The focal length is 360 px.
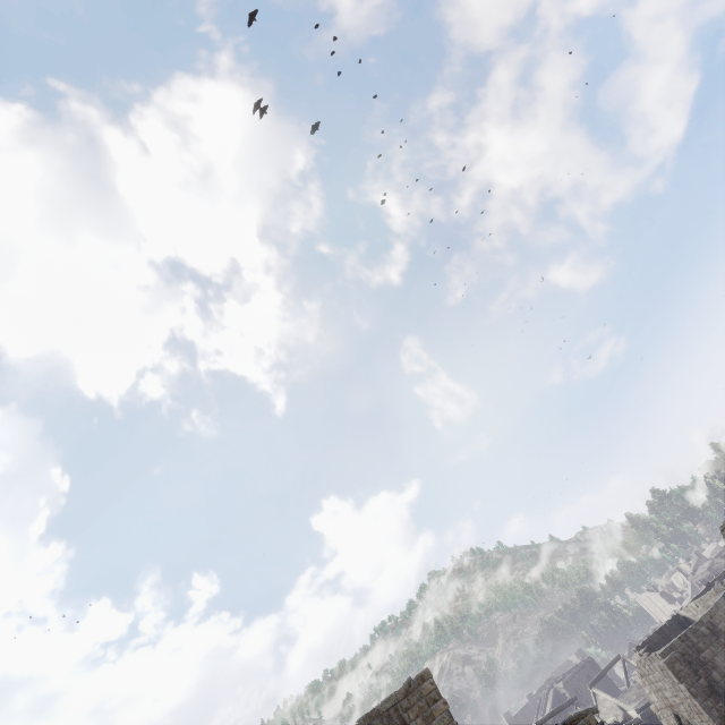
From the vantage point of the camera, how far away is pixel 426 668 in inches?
701

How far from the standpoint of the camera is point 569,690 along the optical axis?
46.3 meters

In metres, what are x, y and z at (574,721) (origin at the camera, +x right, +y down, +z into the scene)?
(9.79, 16.52, 16.70)

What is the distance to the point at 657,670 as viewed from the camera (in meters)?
23.1

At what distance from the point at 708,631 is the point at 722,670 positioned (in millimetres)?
2000

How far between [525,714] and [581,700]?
20663 millimetres

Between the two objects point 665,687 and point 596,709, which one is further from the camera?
point 665,687

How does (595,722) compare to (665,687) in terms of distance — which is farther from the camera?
(665,687)

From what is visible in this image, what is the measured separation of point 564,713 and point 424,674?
49.6m

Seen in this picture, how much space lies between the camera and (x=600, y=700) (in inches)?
1447

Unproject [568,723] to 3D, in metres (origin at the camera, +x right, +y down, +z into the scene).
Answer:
(9.46, 16.59, 16.67)

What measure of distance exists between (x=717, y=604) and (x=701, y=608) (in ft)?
25.4

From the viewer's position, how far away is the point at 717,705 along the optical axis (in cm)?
2100

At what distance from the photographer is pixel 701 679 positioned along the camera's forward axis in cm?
2181

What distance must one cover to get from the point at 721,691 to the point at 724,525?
3070cm

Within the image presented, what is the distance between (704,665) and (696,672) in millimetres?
765

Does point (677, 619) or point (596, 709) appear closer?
point (596, 709)

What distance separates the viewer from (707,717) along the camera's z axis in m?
20.8

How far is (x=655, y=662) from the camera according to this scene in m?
23.4

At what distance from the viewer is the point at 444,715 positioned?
54.2 ft

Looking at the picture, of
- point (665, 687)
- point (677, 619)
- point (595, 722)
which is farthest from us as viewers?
point (677, 619)

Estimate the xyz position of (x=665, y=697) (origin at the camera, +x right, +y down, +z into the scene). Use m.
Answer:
(19.83, 21.90, 23.72)

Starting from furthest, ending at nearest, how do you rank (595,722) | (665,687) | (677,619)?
(677,619) > (665,687) > (595,722)
